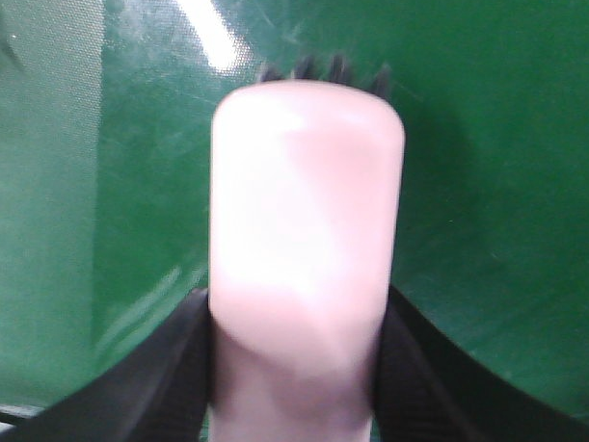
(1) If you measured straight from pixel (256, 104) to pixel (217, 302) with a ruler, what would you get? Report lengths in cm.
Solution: Roughly 4.5 cm
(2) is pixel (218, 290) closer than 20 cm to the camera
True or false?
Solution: True
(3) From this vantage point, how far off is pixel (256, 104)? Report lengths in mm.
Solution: Roughly 97 mm
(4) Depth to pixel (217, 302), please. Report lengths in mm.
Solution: Roughly 110 mm
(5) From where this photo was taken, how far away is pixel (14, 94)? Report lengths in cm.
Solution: Roughly 21.2 cm
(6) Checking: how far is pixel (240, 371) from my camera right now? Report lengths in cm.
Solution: Roughly 8.1 cm
